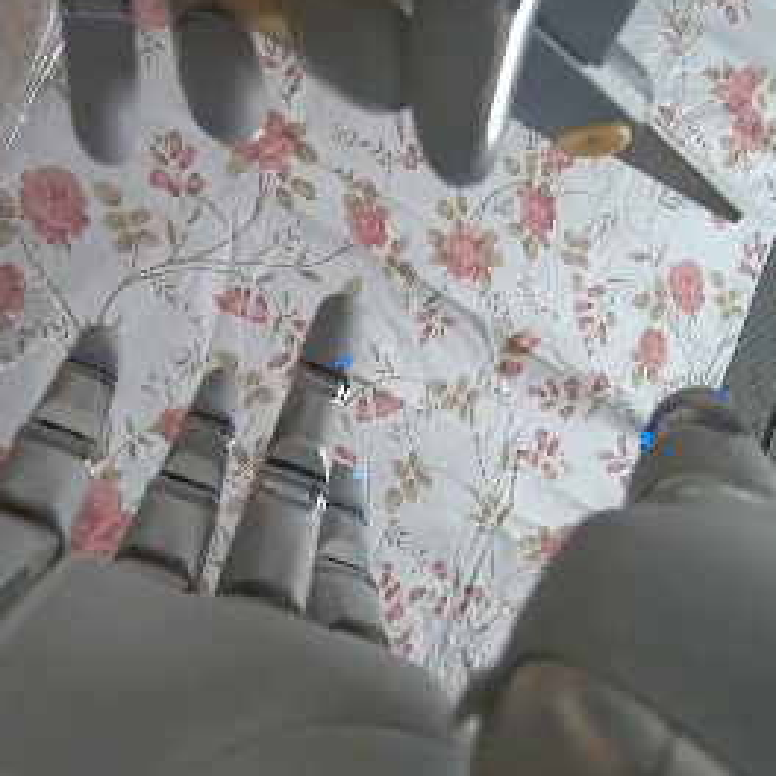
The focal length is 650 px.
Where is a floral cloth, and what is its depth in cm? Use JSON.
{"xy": [557, 286], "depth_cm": 76.8}
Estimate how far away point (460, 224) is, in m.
0.727
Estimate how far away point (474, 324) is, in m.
0.740
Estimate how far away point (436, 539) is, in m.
0.737
